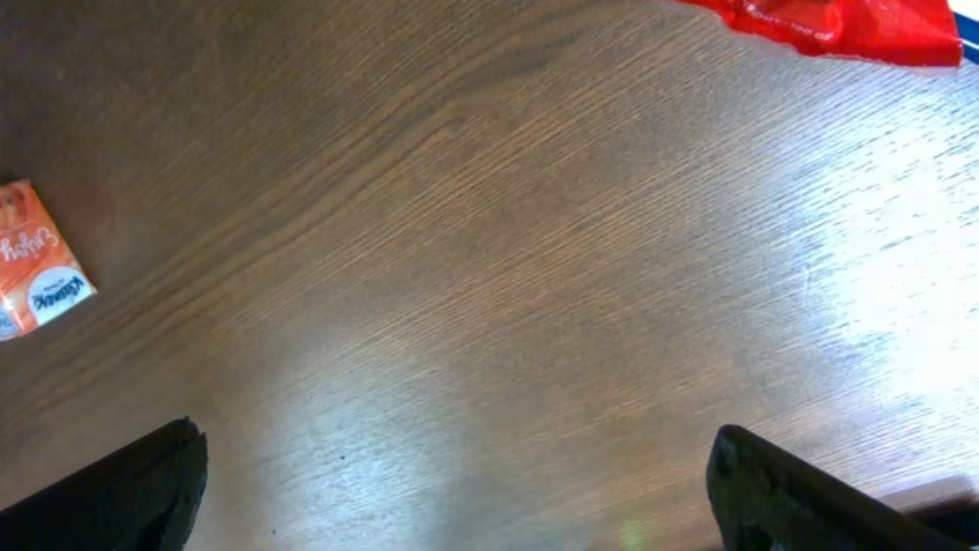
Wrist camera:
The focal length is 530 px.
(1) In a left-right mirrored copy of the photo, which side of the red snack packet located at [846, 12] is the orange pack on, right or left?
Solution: right
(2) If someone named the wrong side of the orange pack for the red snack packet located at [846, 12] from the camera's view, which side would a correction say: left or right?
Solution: right
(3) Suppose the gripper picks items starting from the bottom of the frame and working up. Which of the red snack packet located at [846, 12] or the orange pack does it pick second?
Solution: the red snack packet
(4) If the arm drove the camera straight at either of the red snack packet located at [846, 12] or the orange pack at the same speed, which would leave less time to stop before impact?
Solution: the red snack packet
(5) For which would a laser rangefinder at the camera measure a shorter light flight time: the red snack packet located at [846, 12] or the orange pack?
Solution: the red snack packet
